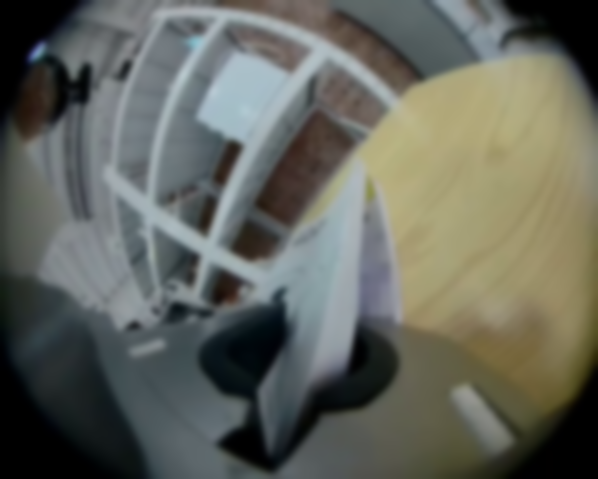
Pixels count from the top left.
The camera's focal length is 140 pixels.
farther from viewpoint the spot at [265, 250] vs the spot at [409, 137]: The spot at [265, 250]
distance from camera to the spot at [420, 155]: 5.4 in
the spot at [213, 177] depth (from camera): 39.9 in
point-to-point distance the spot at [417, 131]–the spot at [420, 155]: 2.7 in
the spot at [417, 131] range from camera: 6.1 in
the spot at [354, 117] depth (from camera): 32.1 in
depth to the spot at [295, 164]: 39.9 in
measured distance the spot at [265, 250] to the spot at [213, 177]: 33.4 in
